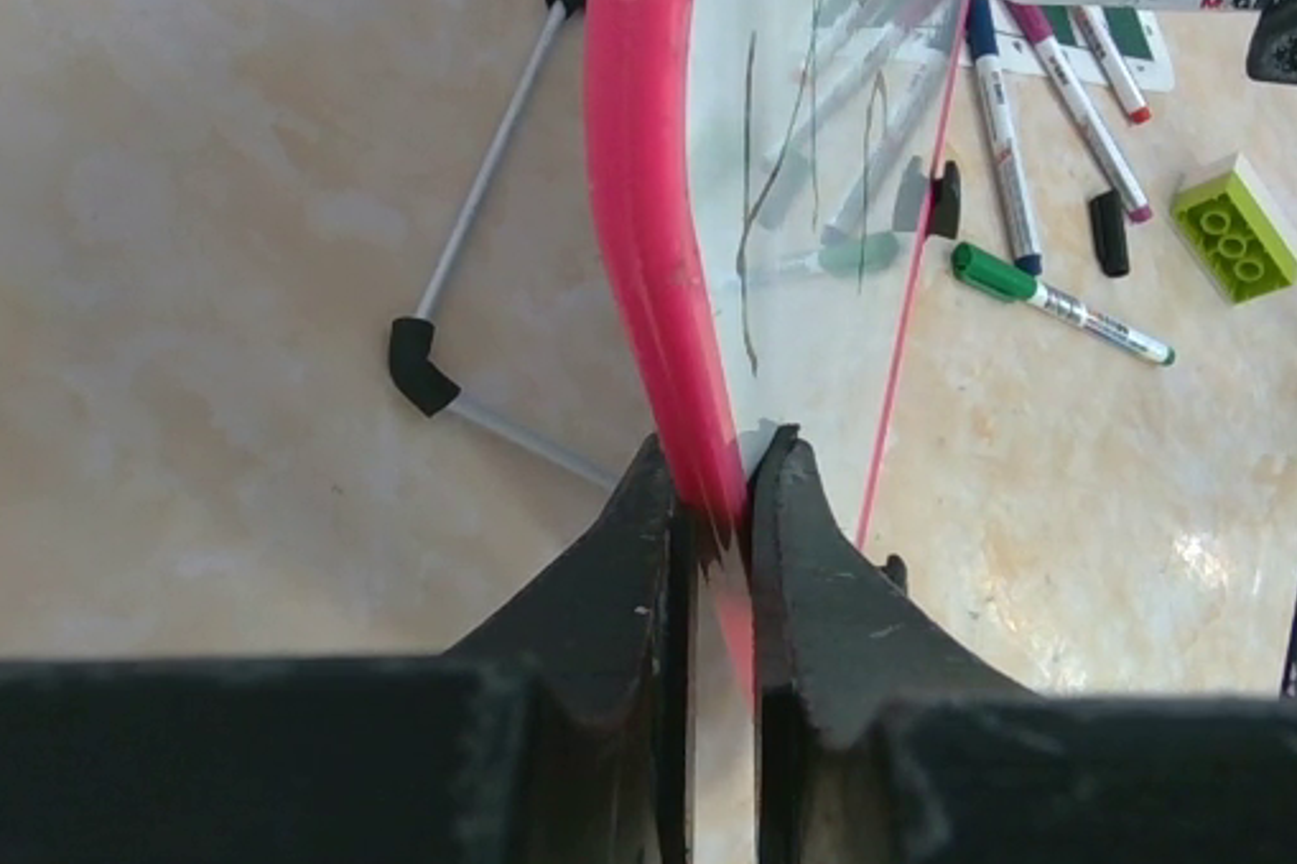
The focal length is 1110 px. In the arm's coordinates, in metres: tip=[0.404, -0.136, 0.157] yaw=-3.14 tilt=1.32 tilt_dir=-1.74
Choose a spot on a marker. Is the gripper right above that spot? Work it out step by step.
Marker: pixel (974, 263)
Spot straight below the gripper: (380, 607)
Error right in the picture ≈ 0.217 m
Error up in the picture ≈ 0.152 m
Picture right, in the arm's axes = (cos(yaw), sin(yaw)) = (cos(-3.14), sin(-3.14)) = (-1.000, -0.002)
Picture up, in the arm's axes = (-sin(yaw), cos(yaw)) = (0.002, -1.000)
Move = error right * picture right + error up * picture up = 0.217 * (-1.000, -0.002) + 0.152 * (0.002, -1.000) = (-0.217, -0.152) m
New position = tip + move = (0.404, -0.136) + (-0.217, -0.152) = (0.187, -0.288) m
Distance to move = sqrt((-0.217)^2 + (-0.152)^2) = 0.265 m
Lined up (within 0.02 m)? 0.265 >= 0.02, so no
